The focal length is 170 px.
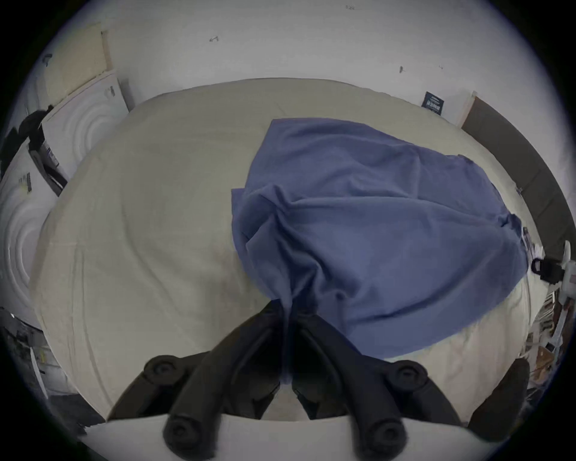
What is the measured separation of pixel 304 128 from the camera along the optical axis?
203mm

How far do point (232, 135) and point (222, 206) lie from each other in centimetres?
14.2

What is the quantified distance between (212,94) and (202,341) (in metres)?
0.639

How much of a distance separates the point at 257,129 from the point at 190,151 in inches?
4.32

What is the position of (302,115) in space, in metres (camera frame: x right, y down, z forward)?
(0.027, -0.223, 0.278)

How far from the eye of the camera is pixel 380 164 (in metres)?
0.197

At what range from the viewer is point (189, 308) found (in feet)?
0.373

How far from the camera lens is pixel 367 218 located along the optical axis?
0.165m

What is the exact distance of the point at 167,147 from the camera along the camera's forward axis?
8.73 inches

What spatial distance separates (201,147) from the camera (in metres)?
0.212

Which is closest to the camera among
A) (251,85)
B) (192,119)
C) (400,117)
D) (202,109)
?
(192,119)

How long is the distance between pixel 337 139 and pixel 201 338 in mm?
266

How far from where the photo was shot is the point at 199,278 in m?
0.125

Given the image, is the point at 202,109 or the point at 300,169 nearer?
the point at 300,169

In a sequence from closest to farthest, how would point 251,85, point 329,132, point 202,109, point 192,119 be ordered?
1. point 329,132
2. point 192,119
3. point 202,109
4. point 251,85

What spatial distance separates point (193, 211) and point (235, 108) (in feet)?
0.946

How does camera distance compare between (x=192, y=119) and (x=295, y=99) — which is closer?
(x=192, y=119)

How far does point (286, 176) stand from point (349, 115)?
0.263 m

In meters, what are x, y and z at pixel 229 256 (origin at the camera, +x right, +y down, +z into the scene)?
(-0.050, 0.021, 0.136)

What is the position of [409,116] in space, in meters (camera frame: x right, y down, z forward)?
(0.416, -0.396, 0.399)

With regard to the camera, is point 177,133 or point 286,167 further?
point 177,133

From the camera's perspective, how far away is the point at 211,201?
16.1 centimetres

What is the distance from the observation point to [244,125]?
24.8cm
